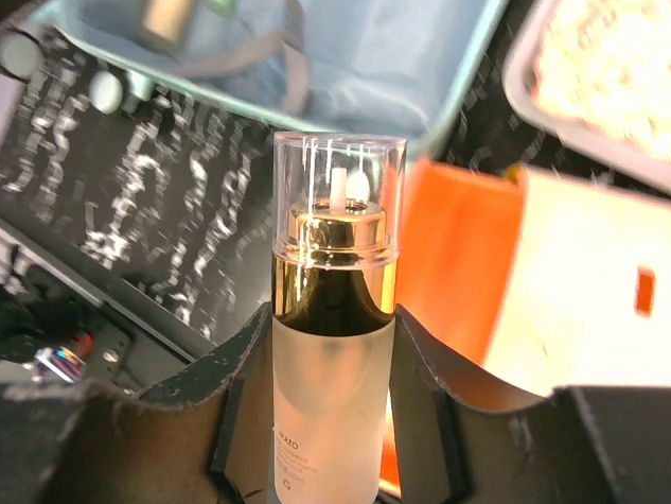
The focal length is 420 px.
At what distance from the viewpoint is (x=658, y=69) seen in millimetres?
287

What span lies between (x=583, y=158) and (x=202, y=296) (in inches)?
17.48

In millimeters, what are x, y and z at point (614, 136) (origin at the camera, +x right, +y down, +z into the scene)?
(204, -85, 299)

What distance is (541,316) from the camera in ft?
0.591

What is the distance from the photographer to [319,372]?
112mm

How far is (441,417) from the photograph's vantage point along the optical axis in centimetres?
6.3

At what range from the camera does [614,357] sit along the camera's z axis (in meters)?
0.172

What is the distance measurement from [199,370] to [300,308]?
0.106 ft

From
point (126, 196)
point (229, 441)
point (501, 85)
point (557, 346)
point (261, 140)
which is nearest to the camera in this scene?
point (229, 441)

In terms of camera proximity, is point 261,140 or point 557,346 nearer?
point 557,346

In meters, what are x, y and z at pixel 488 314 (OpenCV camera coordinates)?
(0.082, 0.033, 0.221)

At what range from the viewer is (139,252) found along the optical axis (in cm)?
53.7

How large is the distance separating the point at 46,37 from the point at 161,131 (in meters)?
0.234

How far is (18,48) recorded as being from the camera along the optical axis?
0.470 m

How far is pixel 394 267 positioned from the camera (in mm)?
115

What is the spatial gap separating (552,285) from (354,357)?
11.6 centimetres

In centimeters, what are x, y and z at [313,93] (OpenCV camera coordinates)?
(-2.3, -16.5, 43.4)

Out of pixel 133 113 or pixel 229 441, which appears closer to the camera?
pixel 229 441

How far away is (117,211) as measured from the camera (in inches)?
21.51

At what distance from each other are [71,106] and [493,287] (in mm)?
602

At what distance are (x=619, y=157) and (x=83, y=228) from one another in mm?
611

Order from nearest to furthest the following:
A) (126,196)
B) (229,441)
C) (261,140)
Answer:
1. (229,441)
2. (261,140)
3. (126,196)

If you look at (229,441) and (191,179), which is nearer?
(229,441)
